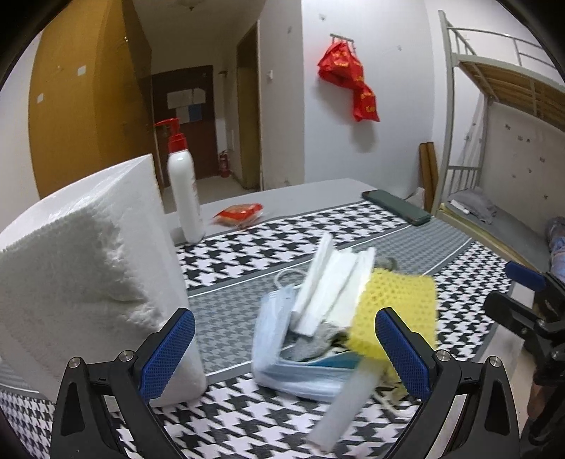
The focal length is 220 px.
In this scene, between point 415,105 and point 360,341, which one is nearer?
point 360,341

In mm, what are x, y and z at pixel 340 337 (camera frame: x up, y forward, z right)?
(-84, 181, 51)

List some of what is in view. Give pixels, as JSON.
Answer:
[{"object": "box", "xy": [88, 268]}]

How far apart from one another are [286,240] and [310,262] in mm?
63

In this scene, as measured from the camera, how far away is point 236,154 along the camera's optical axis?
9.502 ft

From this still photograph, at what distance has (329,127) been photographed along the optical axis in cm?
126.5

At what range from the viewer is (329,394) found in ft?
0.427

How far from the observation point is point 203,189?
299.5 cm

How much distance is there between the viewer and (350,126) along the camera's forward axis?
1316 mm

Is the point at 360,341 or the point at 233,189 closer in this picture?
the point at 360,341

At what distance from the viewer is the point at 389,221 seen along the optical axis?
382 mm

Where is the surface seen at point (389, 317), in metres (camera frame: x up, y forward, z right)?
(-0.035, 0.095, 0.052)

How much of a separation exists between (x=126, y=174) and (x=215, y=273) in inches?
7.70

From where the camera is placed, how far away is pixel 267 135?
174.9 cm

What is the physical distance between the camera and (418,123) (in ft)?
5.100

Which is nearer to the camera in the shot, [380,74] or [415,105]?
[380,74]

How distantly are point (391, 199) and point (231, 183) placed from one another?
9.869ft

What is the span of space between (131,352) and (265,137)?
2.037 meters
